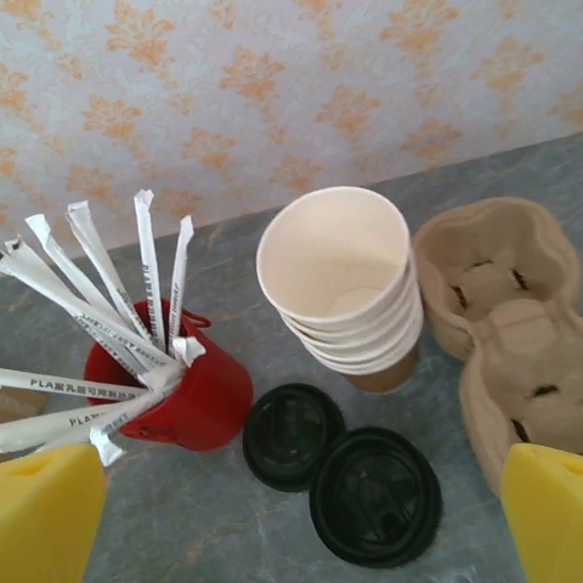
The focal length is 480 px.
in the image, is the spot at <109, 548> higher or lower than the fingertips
lower
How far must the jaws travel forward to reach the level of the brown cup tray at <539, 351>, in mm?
about 178 mm
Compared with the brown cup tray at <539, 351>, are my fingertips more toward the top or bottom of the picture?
bottom
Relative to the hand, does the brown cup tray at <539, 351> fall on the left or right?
right
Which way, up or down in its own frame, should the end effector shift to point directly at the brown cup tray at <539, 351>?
down
